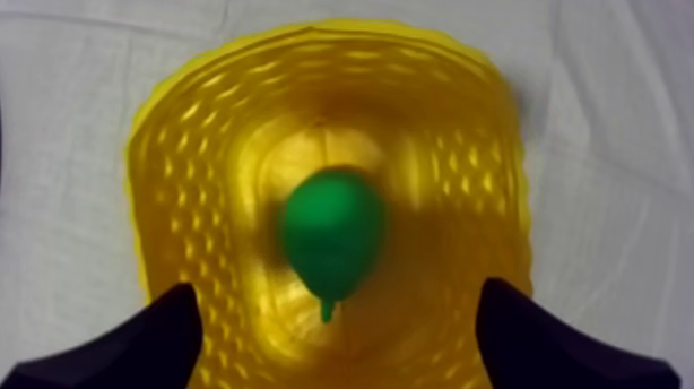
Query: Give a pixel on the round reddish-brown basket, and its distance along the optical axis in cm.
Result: I don't see the round reddish-brown basket anywhere in the frame.
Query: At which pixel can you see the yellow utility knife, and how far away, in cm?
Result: This photo doesn't show any yellow utility knife.
Query: Find the yellow basket. Give the pixel, then the depth in cm.
Result: x=190, y=154, 21.7 centimetres
Query: i need the depth for the point at x=653, y=88
Result: 27.8 centimetres
Query: The point at x=196, y=160 is it farther from camera than the point at x=141, y=115?
Result: yes
